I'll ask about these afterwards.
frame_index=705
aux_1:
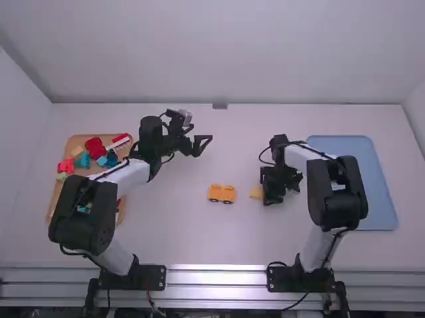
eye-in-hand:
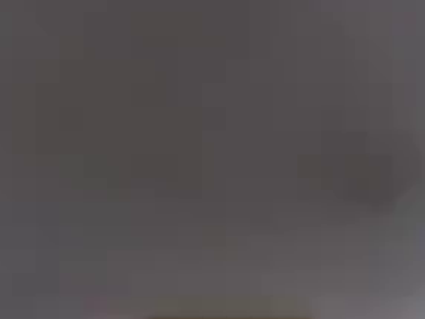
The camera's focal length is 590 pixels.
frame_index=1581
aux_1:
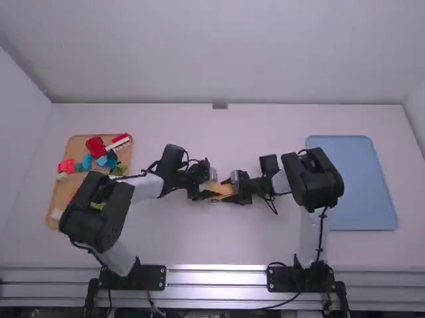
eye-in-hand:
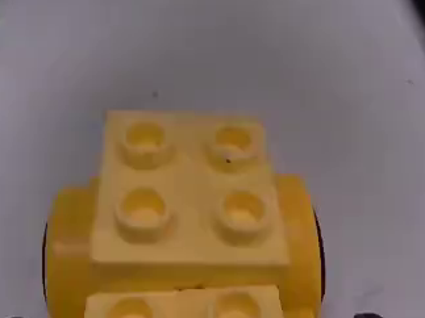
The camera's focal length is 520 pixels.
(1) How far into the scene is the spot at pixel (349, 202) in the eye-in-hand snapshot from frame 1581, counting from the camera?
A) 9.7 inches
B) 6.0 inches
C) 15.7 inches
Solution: B)
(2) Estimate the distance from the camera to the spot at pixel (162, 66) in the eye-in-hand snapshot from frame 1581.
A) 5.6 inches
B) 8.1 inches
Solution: B)
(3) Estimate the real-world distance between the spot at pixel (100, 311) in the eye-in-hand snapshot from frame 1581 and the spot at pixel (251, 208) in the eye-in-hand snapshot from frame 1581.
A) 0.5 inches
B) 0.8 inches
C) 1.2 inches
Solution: C)
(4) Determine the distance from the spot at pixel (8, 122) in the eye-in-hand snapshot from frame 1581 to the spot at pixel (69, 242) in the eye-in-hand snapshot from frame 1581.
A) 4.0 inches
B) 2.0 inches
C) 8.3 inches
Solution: A)
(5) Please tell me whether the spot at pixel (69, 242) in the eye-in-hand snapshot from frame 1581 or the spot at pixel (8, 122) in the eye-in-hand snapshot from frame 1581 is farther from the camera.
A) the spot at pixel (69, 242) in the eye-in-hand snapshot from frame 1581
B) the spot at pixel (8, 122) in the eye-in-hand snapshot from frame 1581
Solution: B)
